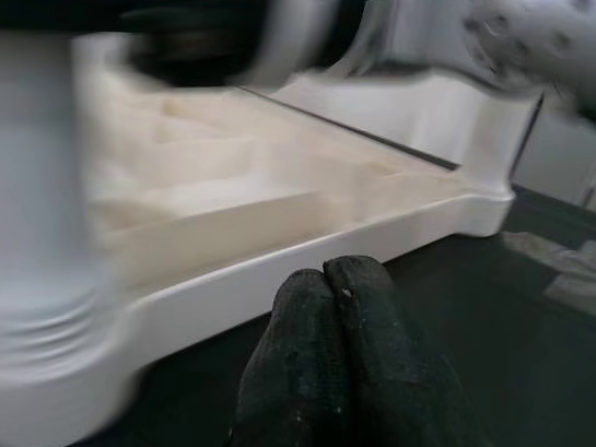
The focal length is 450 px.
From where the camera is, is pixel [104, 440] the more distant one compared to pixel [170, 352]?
nope
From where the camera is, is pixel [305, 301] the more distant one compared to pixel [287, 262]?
nope
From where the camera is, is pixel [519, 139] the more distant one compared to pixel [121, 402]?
yep
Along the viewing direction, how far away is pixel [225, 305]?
20.0 cm
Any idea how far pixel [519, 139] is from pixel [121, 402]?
35.1 cm
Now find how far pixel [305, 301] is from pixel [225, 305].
13.1 cm
